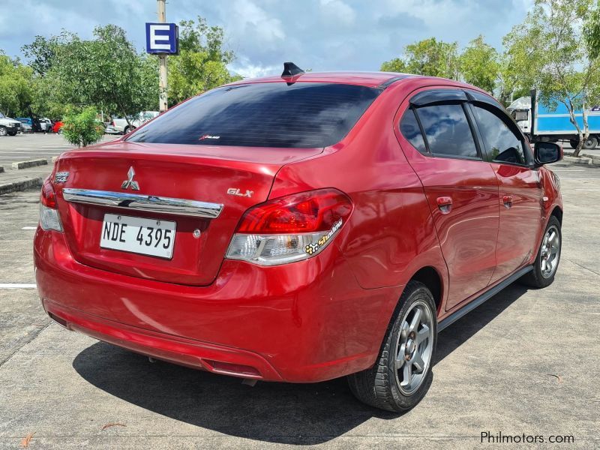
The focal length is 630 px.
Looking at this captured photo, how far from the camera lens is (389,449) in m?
2.78

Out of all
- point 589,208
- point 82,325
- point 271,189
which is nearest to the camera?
point 271,189

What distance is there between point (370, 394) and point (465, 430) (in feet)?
1.57

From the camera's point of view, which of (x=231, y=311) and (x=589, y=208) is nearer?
(x=231, y=311)

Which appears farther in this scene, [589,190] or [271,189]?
[589,190]

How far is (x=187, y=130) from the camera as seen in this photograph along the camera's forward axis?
3.27 meters

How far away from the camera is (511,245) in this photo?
436cm

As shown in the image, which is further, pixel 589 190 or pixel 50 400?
pixel 589 190

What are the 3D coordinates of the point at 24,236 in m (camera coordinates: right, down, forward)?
(-3.30, 0.14, 7.50)

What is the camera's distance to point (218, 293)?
250 cm

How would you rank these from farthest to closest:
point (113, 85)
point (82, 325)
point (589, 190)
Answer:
point (113, 85) > point (589, 190) > point (82, 325)

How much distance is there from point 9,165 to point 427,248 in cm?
1730

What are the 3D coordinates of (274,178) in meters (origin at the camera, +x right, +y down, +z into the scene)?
(-0.10, -0.18, 2.46)

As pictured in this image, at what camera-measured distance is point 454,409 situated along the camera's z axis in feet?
10.4

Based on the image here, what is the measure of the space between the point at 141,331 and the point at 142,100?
17.5 m

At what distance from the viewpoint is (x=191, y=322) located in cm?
256

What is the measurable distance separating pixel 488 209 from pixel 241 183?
193 centimetres

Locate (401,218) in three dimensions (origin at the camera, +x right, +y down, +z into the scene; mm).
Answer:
(467, -29, 2875)

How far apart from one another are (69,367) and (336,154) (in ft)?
6.93

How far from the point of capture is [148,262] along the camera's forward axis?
8.86ft

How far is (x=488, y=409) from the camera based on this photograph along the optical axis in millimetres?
3180

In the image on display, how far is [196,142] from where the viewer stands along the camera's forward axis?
120 inches

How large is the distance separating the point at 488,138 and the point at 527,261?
4.24 feet
